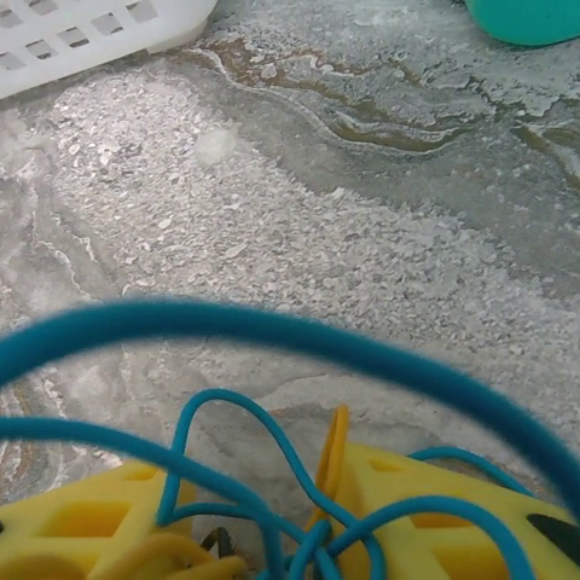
- How far is the teal basket seen at 527,23 in front of your fingers, counting only the gripper's forward direction?
1. 2.7 centimeters
2. 5.5 centimeters
- 2
- Left or right of the gripper: the teal basket seen at 527,23?
1. right
2. left
- 1
- wrist cam says up or down from the tool axis for the teal basket seen at 527,23?
1. down
2. up
- 2
